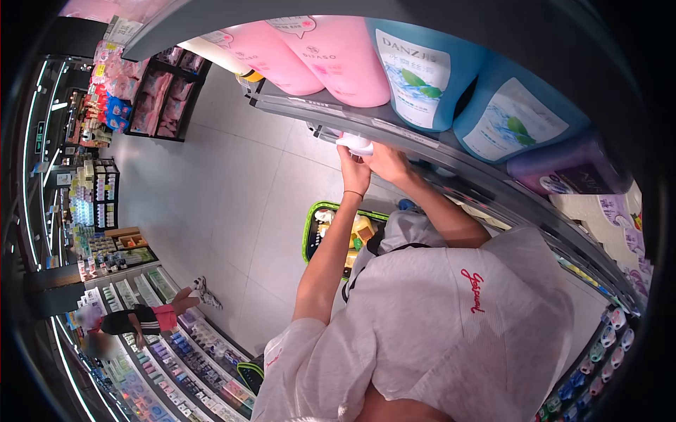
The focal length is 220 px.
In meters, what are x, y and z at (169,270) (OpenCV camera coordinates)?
(-2.286, 0.890, 2.417)

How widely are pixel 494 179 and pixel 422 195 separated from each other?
0.479ft

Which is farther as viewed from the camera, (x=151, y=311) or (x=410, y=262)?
(x=151, y=311)

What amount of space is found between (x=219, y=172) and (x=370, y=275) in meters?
2.014

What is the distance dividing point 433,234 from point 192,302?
7.619 feet

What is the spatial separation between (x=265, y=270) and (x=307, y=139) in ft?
3.695

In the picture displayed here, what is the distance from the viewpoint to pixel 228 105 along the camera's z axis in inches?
71.44

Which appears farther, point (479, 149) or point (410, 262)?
point (410, 262)

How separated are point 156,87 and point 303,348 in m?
2.600

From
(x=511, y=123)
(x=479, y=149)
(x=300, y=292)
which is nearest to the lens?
(x=511, y=123)

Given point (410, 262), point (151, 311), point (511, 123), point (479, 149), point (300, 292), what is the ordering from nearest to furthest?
point (511, 123) < point (479, 149) < point (410, 262) < point (300, 292) < point (151, 311)

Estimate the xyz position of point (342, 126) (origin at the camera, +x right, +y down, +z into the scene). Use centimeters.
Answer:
(2.3, -13.6, 33.8)

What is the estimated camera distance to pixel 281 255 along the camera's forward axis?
5.511 ft

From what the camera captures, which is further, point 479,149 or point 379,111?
point 379,111

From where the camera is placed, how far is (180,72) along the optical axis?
172.8 centimetres

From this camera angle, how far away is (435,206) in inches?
14.31

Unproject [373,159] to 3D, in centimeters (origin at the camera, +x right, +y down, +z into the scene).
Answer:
(9.0, -9.9, 41.8)

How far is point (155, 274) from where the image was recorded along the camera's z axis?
2.191 meters

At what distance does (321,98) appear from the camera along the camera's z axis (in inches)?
13.43

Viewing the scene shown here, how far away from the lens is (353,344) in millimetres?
227

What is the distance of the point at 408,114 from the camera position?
25.0 cm

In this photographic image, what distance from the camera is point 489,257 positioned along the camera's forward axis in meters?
0.189

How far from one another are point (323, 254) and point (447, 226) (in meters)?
0.237
